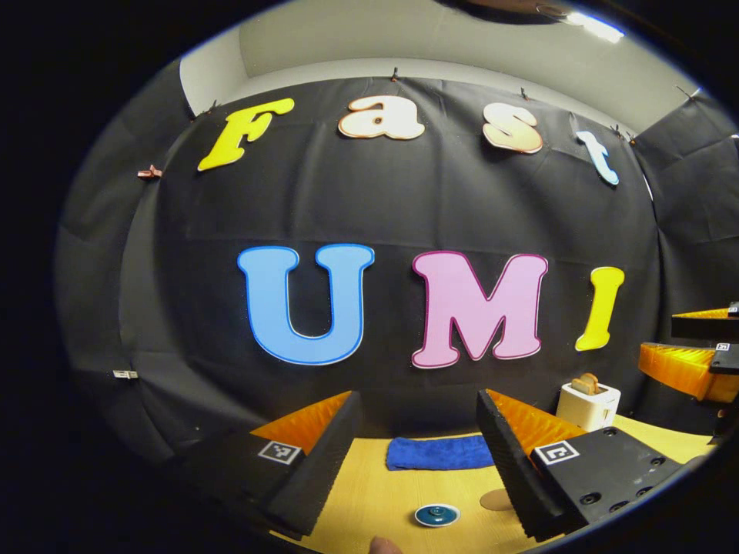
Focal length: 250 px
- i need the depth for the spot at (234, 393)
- The camera is 0.590 m from the spot at (234, 393).
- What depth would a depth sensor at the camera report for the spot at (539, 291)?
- I'd say 0.511 m.
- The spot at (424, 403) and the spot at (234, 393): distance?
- 0.559 m or so.
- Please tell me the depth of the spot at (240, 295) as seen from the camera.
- Estimated at 0.542 m.
